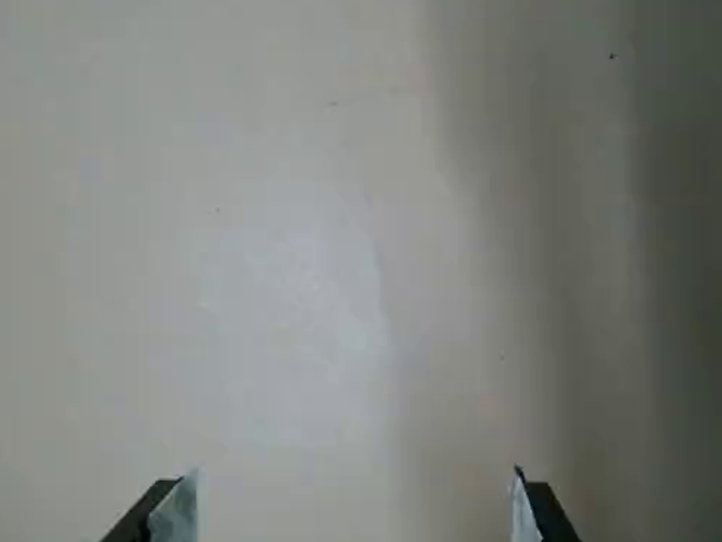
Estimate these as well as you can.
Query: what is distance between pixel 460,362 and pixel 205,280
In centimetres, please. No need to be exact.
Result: Estimated: 21 cm.
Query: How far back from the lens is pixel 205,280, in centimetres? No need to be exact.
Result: Close to 46 cm.
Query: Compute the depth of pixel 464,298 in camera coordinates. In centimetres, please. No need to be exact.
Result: The depth is 44 cm.
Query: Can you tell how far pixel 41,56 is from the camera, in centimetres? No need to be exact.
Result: Roughly 43 cm from the viewpoint.
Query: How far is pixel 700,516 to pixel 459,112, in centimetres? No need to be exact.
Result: 39 cm
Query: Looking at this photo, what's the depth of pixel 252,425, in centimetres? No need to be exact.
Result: Estimated at 48 cm.
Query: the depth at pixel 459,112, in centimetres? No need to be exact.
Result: About 41 cm.
